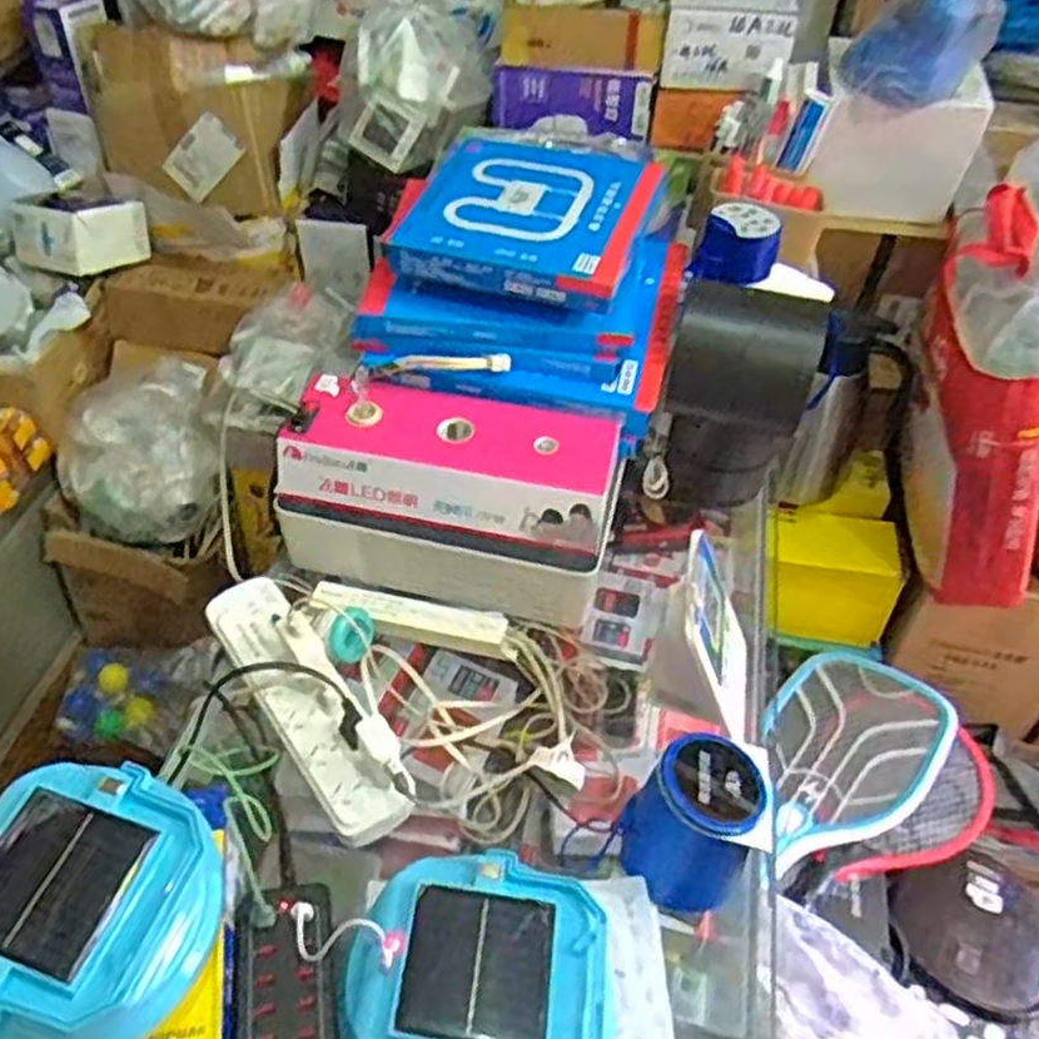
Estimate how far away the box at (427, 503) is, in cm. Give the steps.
Edges: (276, 460), (611, 528)
Actual size ≈ 32.3 cm
Size in the image = √((611 - 276)² + (528 - 460)²) = 342 px
Focal length ≈ 910 px
Distance = focal length · actual size / size in the image = 910 · 32.3 / 342 = 85.9 cm
